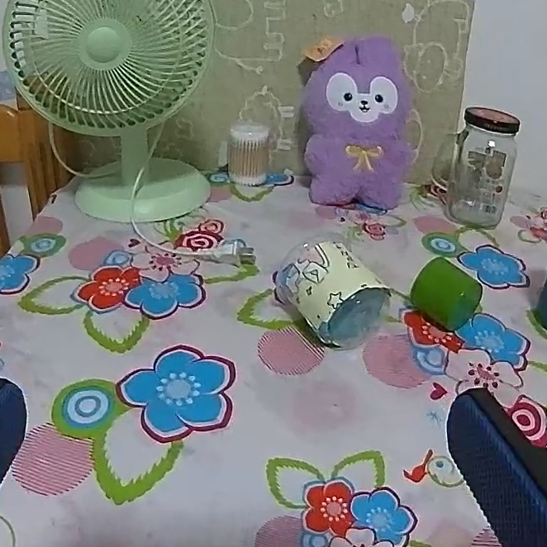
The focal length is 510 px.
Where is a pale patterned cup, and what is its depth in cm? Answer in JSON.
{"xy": [330, 293], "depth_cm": 37.6}
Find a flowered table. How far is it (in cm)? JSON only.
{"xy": [194, 497], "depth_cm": 27.4}
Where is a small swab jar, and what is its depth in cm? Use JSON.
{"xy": [248, 154], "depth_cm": 67.4}
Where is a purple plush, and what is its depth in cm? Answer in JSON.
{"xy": [358, 132], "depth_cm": 59.6}
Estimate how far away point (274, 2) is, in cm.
62.1
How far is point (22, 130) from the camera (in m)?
0.674
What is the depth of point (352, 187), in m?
0.617
